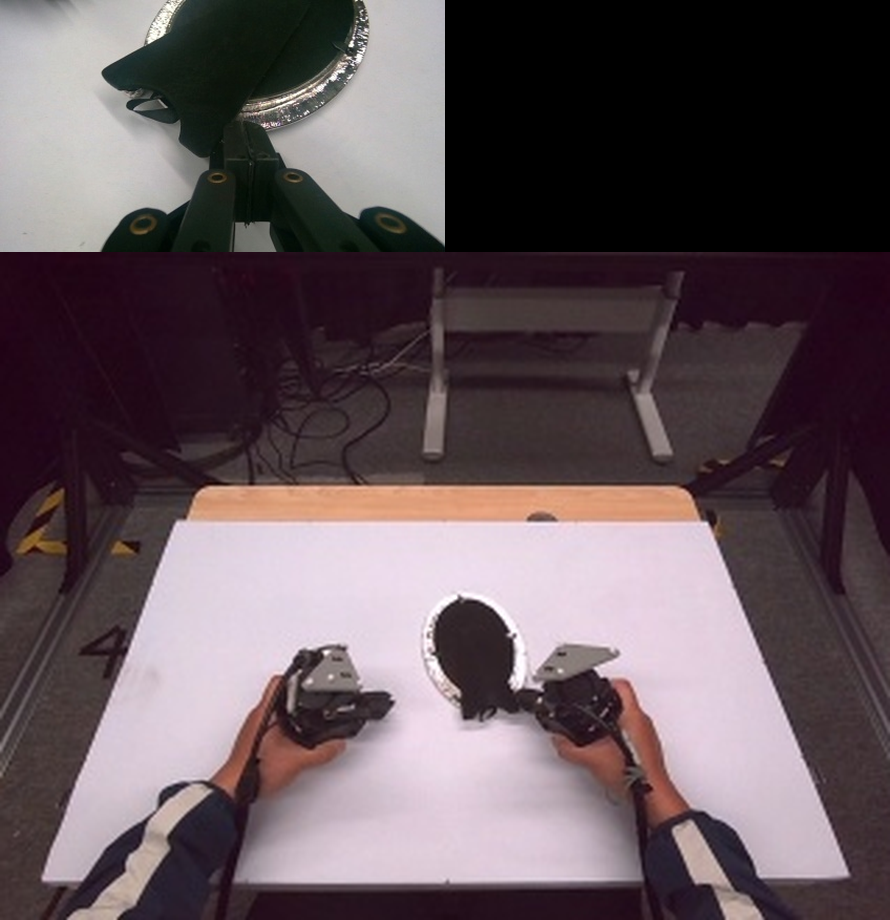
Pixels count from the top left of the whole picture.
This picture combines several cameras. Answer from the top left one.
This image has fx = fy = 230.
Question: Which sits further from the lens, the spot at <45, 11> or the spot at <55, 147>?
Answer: The spot at <45, 11>

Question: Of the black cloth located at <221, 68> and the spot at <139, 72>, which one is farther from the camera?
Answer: The black cloth located at <221, 68>

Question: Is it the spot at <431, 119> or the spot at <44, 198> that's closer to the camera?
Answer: The spot at <44, 198>

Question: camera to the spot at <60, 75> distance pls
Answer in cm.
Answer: 13.0 cm

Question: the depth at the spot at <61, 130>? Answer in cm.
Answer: 11.5 cm

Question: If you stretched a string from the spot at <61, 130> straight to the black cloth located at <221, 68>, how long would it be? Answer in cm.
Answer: 8.9 cm

